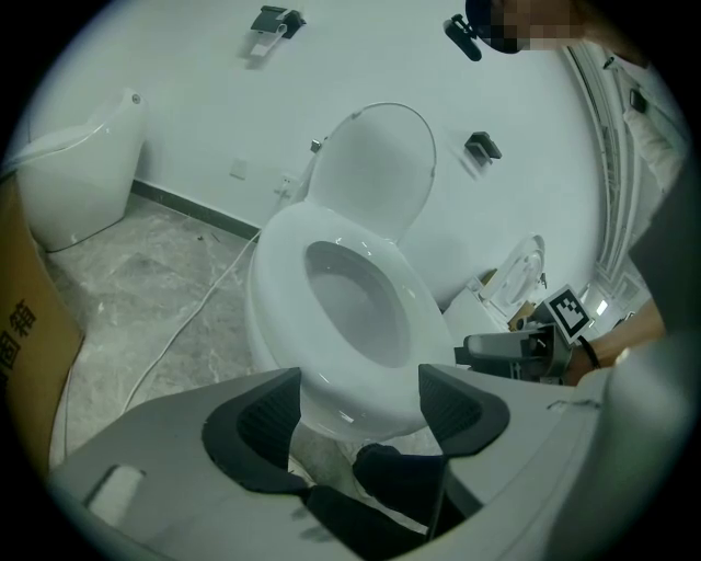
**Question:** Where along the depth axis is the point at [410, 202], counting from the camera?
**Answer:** 46.9 centimeters

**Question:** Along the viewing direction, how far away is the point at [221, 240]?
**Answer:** 68.9 centimeters

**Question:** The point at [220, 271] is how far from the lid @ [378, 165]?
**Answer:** 70.4 centimeters

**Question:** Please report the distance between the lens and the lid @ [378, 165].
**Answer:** 41.0 centimeters

